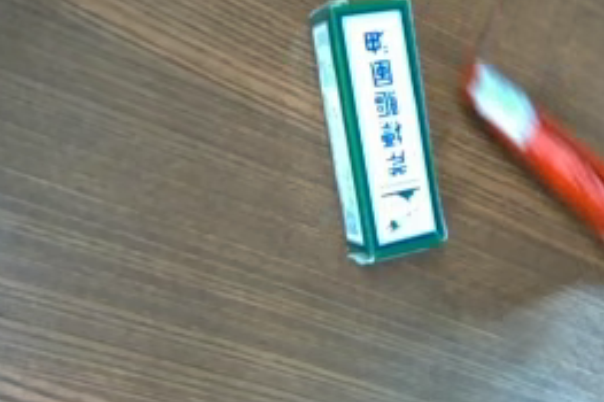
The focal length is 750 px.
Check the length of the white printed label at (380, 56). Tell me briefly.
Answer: 8.4 cm, roughly.
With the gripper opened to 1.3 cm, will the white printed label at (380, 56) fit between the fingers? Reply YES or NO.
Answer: NO
